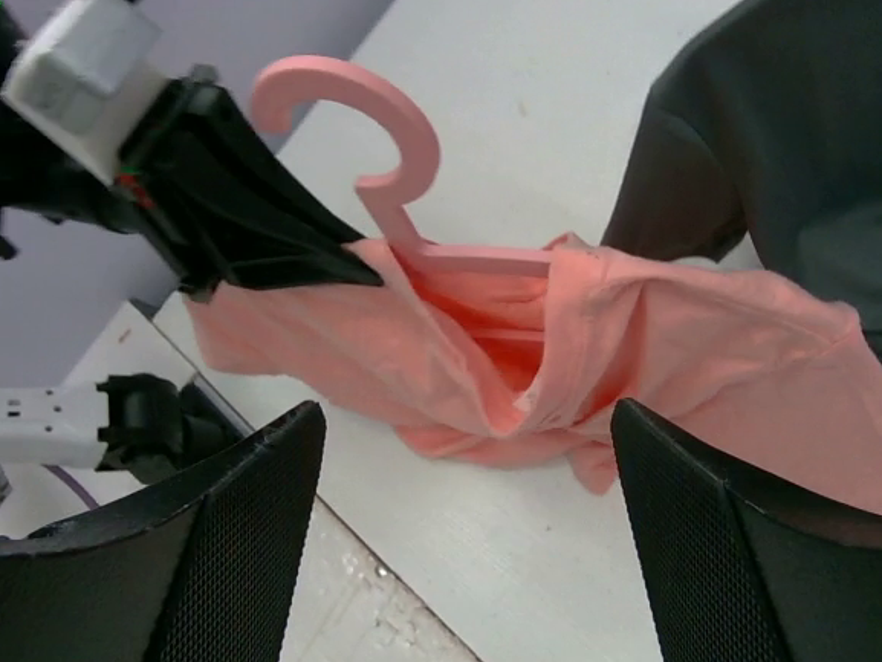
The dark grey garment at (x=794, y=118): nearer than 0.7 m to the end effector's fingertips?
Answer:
Yep.
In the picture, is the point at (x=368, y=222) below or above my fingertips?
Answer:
Above.
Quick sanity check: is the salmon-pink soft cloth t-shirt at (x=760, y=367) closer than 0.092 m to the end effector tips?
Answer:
Nope.
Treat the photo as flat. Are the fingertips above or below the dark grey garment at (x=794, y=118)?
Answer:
Below.
